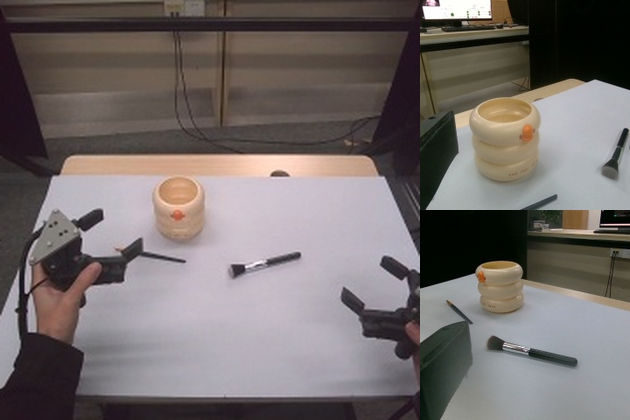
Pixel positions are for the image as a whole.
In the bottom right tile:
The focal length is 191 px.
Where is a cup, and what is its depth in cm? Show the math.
Position in the image: (500, 286)
Opposite edges: (477, 287), (522, 286)
Apparent span = √((522 - 477)² + (287 - 286)²) = 45 px
Actual span ≈ 9.6 cm
Depth = focal length · actual span / apparent span = 191 · 9.6 / 45 = 40.7 cm
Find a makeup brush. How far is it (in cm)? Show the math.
Position in the image: (532, 352)
Opposite edges: (487, 342), (576, 360)
Apparent span = √((576 - 487)² + (360 - 342)²) = 91 px
Actual span ≈ 14.3 cm
Depth = focal length · actual span / apparent span = 191 · 14.3 / 91 = 30.0 cm
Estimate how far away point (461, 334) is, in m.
0.078
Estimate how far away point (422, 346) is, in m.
0.065
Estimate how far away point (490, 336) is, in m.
0.346
